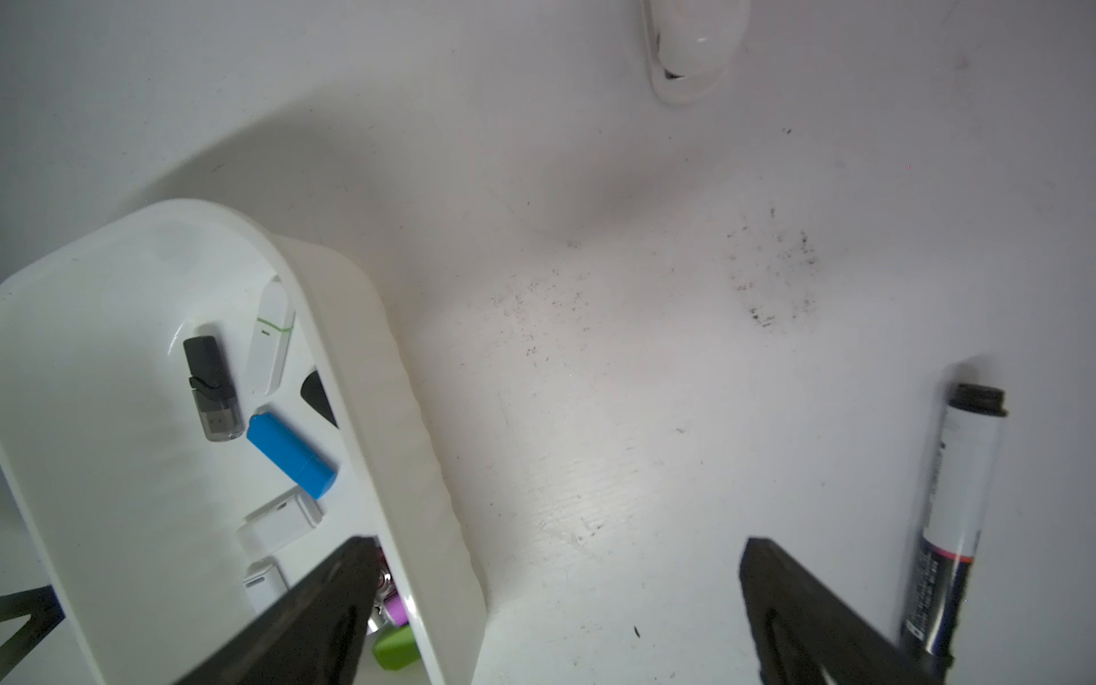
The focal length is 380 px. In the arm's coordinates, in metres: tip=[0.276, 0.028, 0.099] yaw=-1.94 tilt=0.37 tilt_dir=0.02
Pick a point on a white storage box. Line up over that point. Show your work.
White storage box: at (135, 495)
Spot straight below the gripper: (577, 427)
Offset right in the image ~ -0.227 m
Offset up in the image ~ -0.039 m
Image right, in the arm's axes = (cos(yaw), sin(yaw)) = (cos(-1.94), sin(-1.94)) = (-0.361, -0.933)
Image up, in the arm's axes = (-sin(yaw), cos(yaw)) = (0.933, -0.361)
Move = offset right * image right + offset up * image up = -0.227 * (-0.361, -0.933) + (-0.039) * (0.933, -0.361) = (0.046, 0.226) m
New position = tip + move = (0.276, 0.028) + (0.046, 0.226) = (0.322, 0.254) m
Length of the move = sqrt(0.046**2 + 0.226**2) = 0.231 m
Lined up before moving (within 0.02 m)? 0.231 >= 0.02, so no
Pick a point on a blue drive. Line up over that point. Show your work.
Blue drive: at (272, 436)
Spot straight below the gripper: (577, 427)
Offset right in the image ~ -0.161 m
Offset up in the image ~ -0.011 m
Image right, in the arm's axes = (cos(yaw), sin(yaw)) = (cos(-1.94), sin(-1.94)) = (-0.361, -0.933)
Image up, in the arm's axes = (-sin(yaw), cos(yaw)) = (0.933, -0.361)
Move = offset right * image right + offset up * image up = -0.161 * (-0.361, -0.933) + (-0.011) * (0.933, -0.361) = (0.048, 0.154) m
New position = tip + move = (0.276, 0.028) + (0.048, 0.154) = (0.324, 0.182) m
Length of the move = sqrt(0.048**2 + 0.154**2) = 0.161 m
Lined up before moving (within 0.02 m)? 0.161 >= 0.02, so no
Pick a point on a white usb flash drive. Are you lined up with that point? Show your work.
White usb flash drive: at (275, 312)
Spot straight below the gripper: (577, 427)
Offset right in the image ~ -0.160 m
Offset up in the image ~ 0.050 m
Image right, in the arm's axes = (cos(yaw), sin(yaw)) = (cos(-1.94), sin(-1.94)) = (-0.361, -0.933)
Image up, in the arm's axes = (-sin(yaw), cos(yaw)) = (0.933, -0.361)
Move = offset right * image right + offset up * image up = -0.160 * (-0.361, -0.933) + 0.050 * (0.933, -0.361) = (0.104, 0.131) m
New position = tip + move = (0.276, 0.028) + (0.104, 0.131) = (0.380, 0.159) m
Length of the move = sqrt(0.104**2 + 0.131**2) = 0.167 m
Lined up (within 0.02 m)? 0.167 >= 0.02, so no
